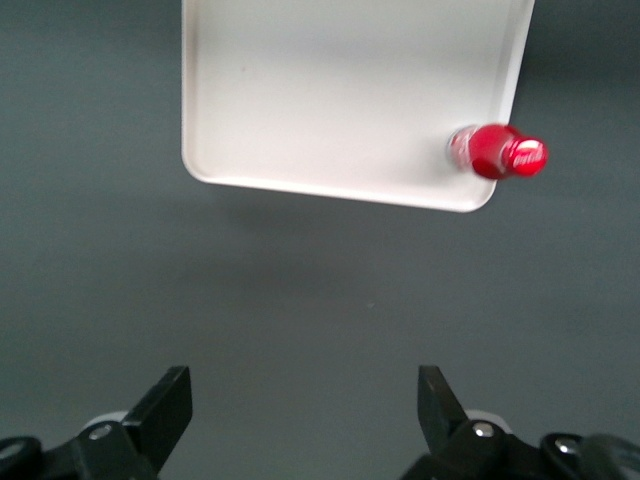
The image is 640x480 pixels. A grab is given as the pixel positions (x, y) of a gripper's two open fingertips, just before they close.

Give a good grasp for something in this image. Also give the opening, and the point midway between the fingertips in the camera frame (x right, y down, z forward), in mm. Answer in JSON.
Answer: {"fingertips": [[478, 189], [537, 117]], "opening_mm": 72, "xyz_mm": [153, -72, 321]}

